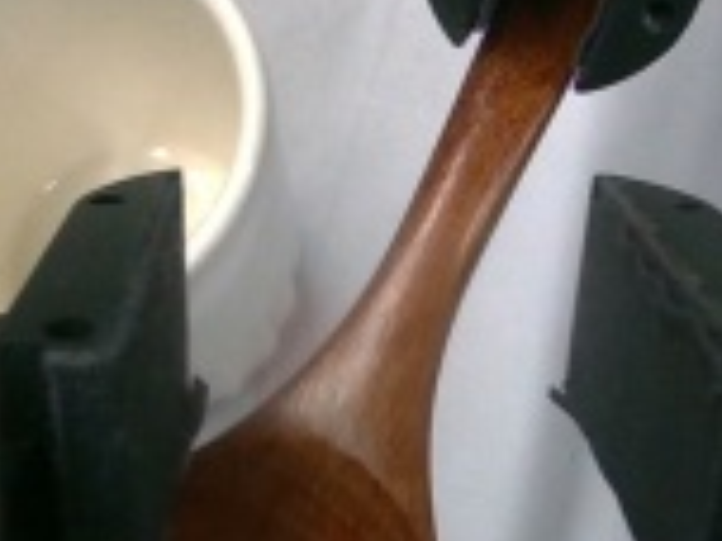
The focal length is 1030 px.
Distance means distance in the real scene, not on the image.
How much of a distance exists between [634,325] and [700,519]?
2.2cm

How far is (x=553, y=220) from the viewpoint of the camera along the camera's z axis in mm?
207

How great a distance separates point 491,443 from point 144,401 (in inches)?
4.64

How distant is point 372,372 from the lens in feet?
0.336

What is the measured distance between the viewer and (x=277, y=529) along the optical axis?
9.8cm

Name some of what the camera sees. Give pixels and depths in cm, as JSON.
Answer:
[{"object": "small white cup", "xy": [30, 121], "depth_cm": 18.1}]

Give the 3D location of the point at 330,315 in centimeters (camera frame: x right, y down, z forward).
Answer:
(-0.6, 0.9, 20.0)

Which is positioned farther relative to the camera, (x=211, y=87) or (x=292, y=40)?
(x=292, y=40)

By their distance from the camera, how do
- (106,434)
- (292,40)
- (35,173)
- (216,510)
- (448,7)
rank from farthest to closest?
(292,40) → (35,173) → (448,7) → (216,510) → (106,434)

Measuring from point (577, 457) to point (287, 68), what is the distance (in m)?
0.099

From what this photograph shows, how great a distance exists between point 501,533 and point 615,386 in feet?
0.291

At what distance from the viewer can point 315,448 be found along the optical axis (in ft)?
0.329

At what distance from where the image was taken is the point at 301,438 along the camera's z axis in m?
0.101

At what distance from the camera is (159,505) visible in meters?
0.087

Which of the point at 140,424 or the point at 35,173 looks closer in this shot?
the point at 140,424

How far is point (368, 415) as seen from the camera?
0.331 feet

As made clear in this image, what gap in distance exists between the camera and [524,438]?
19.2cm

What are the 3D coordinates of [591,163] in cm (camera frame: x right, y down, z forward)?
(4.6, -2.1, 21.1)
